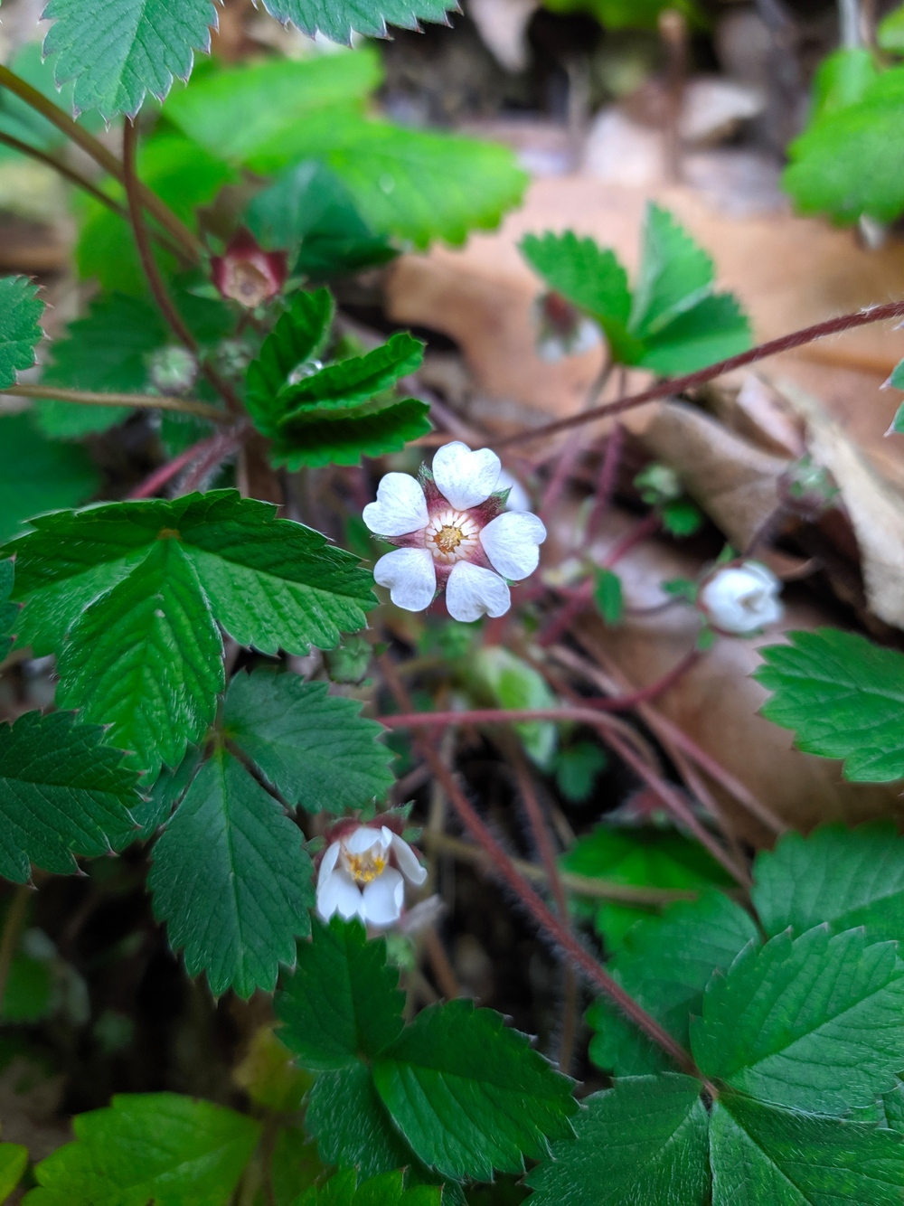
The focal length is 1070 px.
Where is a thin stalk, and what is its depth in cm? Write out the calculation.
Position in the image: (121, 400)
Edges: (7, 387), (231, 419)
Size in pixels = sqrt((231 - 7)^2 + (419 - 387)^2) = 226 px
Real size ≈ 2.0 cm
Distance from the camera = focal length * real size / size in pixels = 1070 * 2.0 / 226 = 9.5 cm
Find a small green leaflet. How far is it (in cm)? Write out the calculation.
Position in the image: (231, 880)
Edges: (220, 750), (246, 996)
Size in pixels = sqrt((246 - 220)^2 + (996 - 750)^2) = 247 px
Real size ≈ 1.9 cm
Distance from the camera = focal length * real size / size in pixels = 1070 * 1.9 / 247 = 8.2 cm
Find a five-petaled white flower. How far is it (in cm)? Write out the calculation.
Position in the image: (454, 535)
Edges: (393, 473), (509, 606)
Size in pixels = sqrt((509 - 393)^2 + (606 - 473)^2) = 176 px
Real size ≈ 1.3 cm
Distance from the camera = focal length * real size / size in pixels = 1070 * 1.3 / 176 = 7.9 cm
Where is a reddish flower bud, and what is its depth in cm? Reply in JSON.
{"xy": [249, 270], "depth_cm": 9.9}
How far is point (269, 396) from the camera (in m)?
0.090
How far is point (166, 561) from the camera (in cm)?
8.4
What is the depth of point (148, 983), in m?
0.124
